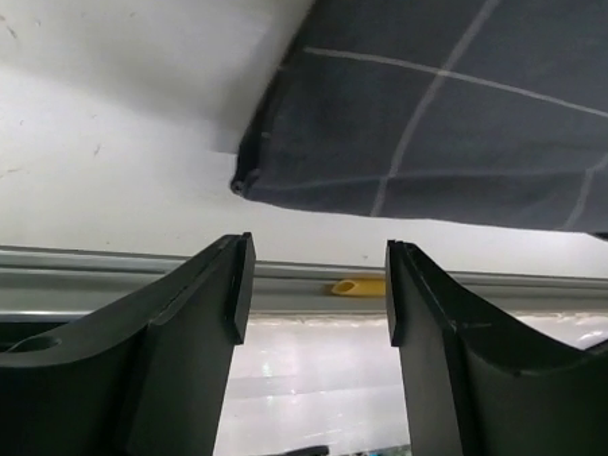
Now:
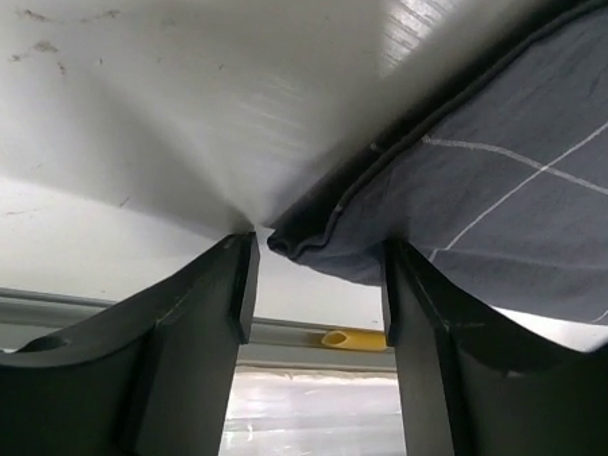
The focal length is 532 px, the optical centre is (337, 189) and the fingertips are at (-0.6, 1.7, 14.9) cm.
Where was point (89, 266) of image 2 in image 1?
[89, 216]
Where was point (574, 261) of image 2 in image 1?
[520, 167]
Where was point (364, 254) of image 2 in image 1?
[313, 190]
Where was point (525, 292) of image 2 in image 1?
[482, 204]
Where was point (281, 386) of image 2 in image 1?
[300, 334]
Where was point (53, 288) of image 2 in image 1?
[64, 242]
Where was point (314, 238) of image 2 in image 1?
[254, 170]
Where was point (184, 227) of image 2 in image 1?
[156, 165]
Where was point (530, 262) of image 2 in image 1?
[477, 174]
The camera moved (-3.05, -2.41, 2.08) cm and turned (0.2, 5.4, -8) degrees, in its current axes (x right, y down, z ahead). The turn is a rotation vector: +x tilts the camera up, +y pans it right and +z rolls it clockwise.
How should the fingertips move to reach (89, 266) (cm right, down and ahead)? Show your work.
Match in image 1: (89, 216)
Lens distortion: small
Corrected for the turn = (89, 216) rotated by (-0.2, -5.4, 8) degrees = (24, 179)
Parallax in y = 179 − 266 = -87 px
Pixels from centre = 179 − 189 = -10 px
Depth = (focal length × move down − pixels from centre × move ahead) / parallax = (532 × (-2.41) − (-10) × 2.08) / (-87) = (-1282.12 − (-20.8)) / (-87) = -1261.32 / (-87) = 14.5 cm
Right of the camera = (x − centre x) × depth / focal length = (89 − 337) × 14.5 / 532 = -6.8 cm
Down from the camera = (y − centre y) × depth / focal length = (266 − 189) × 14.5 / 532 = 2.1 cm
Offset = (right, down, depth) − fingertips = (-6.8, 2.1, 14.5) − (-0.6, 1.7, 14.9) = (-6.2, 0.4, -0.4) cm
Would closing now pinch that exact spot? no
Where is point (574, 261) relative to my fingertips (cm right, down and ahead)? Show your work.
Match in image 1: (520, 167)
Lens distortion: small
Corrected for the turn = (520, 167) rotated by (-0.2, -5.4, 8) degrees = (467, 191)
Parallax in x = 467 − 574 = -107 px
Pixels from centre = 467 − 337 = 130 px
Depth = (focal length × move right − pixels from centre × move ahead) / parallax = (532 × (-3.05) − 130 × 2.08) / (-107) = (-1622.6 − 270.4) / (-107) = -1893 / (-107) = 17.7 cm
Right of the camera = (x − centre x) × depth / focal length = (574 − 337) × 17.7 / 532 = 7.9 cm
Down from the camera = (y − centre y) × depth / focal length = (261 − 189) × 17.7 / 532 = 2.4 cm
Offset = (right, down, depth) − fingertips = (7.9, 2.4, 17.7) − (-0.6, 1.7, 14.9) = (8.5, 0.7, 2.8) cm
Would closing now pinch that exact spot? no
